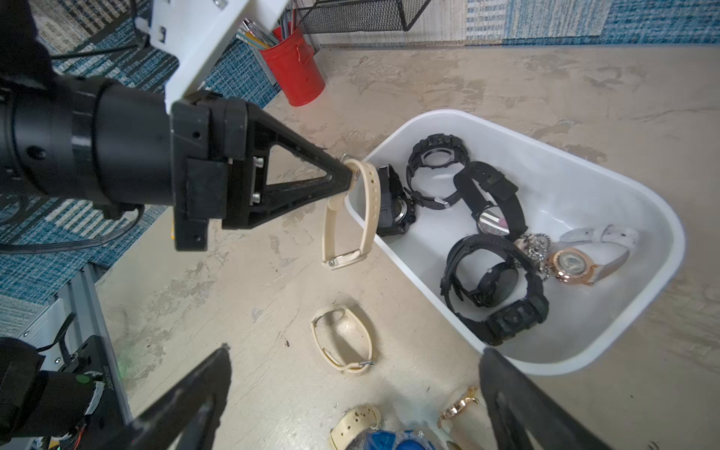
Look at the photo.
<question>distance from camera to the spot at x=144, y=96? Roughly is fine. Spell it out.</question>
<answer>Thirteen centimetres.</answer>
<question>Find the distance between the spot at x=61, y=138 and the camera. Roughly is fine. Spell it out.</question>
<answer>Eleven centimetres.</answer>
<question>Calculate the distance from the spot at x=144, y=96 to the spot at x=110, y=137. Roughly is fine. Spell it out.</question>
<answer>Three centimetres.</answer>
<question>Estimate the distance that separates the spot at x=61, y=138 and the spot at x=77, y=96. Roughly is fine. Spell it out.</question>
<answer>Two centimetres.</answer>
